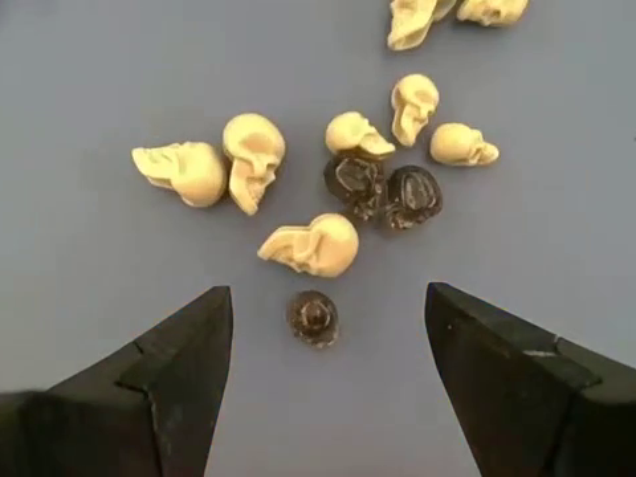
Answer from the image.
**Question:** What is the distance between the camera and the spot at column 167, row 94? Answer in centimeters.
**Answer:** 16.0 cm.

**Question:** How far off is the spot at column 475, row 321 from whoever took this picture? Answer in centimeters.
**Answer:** 8.6 cm.

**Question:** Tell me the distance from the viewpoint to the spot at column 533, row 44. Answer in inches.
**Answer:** 6.7 in.

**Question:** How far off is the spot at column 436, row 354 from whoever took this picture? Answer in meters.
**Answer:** 0.103 m.

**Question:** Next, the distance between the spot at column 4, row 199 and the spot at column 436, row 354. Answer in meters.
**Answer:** 0.161 m.

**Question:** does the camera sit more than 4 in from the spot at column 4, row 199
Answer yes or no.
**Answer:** Yes.

